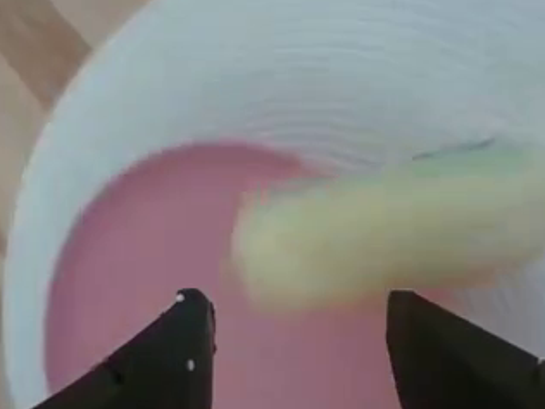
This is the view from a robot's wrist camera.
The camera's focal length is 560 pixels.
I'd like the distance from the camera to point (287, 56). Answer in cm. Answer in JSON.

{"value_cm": 23.6}

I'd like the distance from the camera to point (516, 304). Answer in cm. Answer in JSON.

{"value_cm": 20.3}

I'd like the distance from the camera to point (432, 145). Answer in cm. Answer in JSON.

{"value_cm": 21.3}

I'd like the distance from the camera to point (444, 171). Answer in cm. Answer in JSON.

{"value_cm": 20.4}

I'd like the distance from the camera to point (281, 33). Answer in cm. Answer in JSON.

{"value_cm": 23.6}

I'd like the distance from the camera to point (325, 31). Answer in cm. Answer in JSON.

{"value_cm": 22.8}

